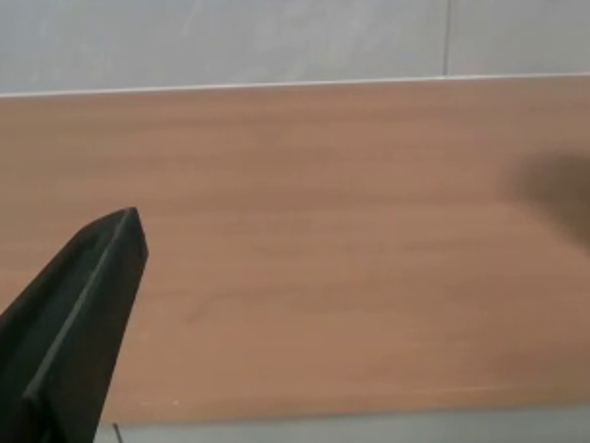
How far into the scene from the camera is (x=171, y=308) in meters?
0.500

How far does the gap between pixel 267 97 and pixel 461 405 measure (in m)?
0.578

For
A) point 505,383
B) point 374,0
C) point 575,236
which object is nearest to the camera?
point 505,383

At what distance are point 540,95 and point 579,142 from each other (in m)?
0.150

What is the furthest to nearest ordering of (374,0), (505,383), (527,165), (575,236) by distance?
(374,0) > (527,165) > (575,236) > (505,383)

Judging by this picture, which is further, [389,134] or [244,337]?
[389,134]

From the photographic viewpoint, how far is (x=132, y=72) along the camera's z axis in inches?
35.85

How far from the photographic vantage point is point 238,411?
40.4cm

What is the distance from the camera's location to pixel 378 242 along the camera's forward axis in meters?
0.561

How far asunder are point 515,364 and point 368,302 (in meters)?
0.122

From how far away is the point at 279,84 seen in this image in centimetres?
91.8

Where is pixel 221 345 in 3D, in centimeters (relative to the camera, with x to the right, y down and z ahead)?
(-5.3, 9.0, 46.0)

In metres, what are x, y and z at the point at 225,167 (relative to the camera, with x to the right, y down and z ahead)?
(-0.076, -0.059, 0.706)

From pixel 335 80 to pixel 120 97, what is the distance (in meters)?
0.302

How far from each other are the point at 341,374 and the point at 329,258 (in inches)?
5.45

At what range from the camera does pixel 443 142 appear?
73.1 centimetres

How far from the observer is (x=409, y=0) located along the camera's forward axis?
857 mm

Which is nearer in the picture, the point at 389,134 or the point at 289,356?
the point at 289,356

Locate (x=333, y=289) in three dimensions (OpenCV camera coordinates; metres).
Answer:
(0.032, 0.055, 0.508)

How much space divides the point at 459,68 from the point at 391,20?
0.123 metres

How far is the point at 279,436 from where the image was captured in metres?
0.408

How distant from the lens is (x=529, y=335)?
0.447 meters

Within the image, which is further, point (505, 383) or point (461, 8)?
point (461, 8)
